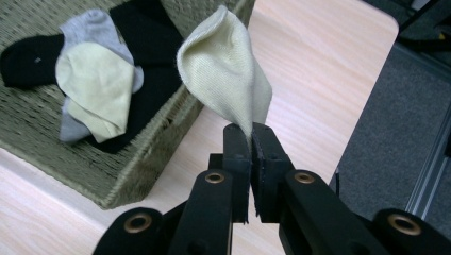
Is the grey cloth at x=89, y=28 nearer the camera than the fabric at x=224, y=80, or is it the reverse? Should be the fabric.
